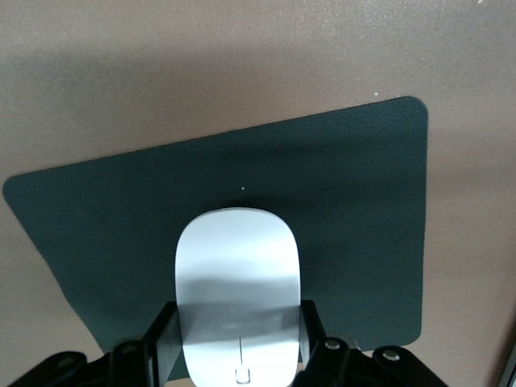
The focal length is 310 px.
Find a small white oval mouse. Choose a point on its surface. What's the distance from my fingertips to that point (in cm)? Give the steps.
Where the fingertips would meet: pixel (240, 315), depth ≈ 16.4 cm
Small white oval mouse: pixel (239, 286), depth ≈ 14.9 cm
Forward = object depth - fingertip depth = 14.9 - 16.4 = -1.5 cm
Right of the fingertips ≈ 0.0 cm
Down from the fingertips ≈ -2.0 cm
Straight-line distance = √(forward² + right² + down²) = √((-1.5)² + 0.0² + (-2.0)²) = 2.5 cm
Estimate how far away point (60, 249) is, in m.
0.171
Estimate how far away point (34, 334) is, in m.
0.198
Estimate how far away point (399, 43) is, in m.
0.131
